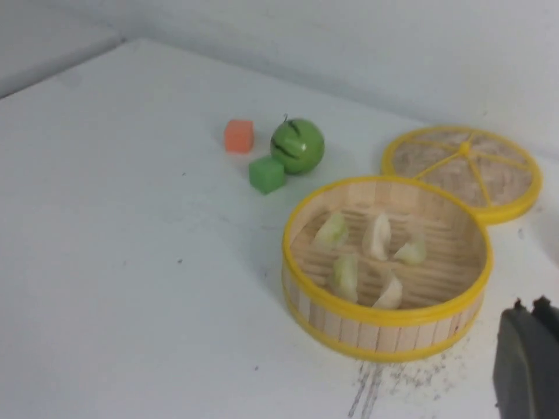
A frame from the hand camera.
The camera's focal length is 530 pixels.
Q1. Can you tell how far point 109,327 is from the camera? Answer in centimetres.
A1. Around 56.6 cm.

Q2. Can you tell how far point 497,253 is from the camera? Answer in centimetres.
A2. Around 61.6 cm.

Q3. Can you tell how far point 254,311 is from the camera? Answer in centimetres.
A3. Around 56.9 cm.

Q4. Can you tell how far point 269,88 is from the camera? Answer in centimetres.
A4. Around 100.2 cm.

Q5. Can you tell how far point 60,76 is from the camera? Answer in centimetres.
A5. Around 110.0 cm.

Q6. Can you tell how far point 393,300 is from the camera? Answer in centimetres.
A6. Around 51.0 cm.

